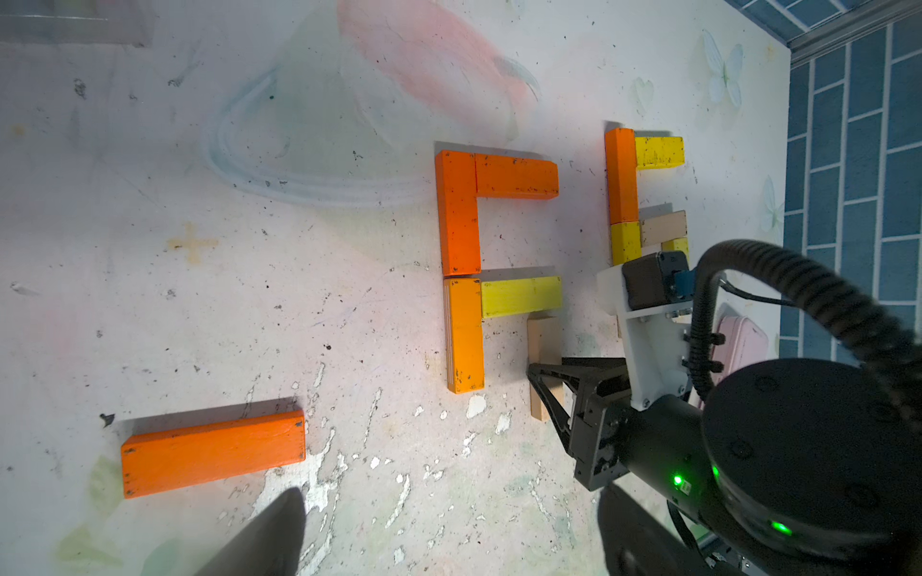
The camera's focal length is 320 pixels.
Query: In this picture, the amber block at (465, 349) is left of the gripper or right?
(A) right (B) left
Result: (A) right
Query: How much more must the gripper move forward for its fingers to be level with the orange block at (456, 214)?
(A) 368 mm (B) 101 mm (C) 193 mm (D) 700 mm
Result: (C) 193 mm
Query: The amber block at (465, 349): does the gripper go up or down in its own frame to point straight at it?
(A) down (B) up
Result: (A) down
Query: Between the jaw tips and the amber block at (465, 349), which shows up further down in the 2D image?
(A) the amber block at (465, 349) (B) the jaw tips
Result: (B) the jaw tips
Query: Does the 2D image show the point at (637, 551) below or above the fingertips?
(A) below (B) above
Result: (A) below
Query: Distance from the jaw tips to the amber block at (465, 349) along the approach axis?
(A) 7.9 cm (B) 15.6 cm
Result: (B) 15.6 cm
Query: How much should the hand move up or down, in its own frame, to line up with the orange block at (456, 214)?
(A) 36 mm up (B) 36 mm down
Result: (A) 36 mm up
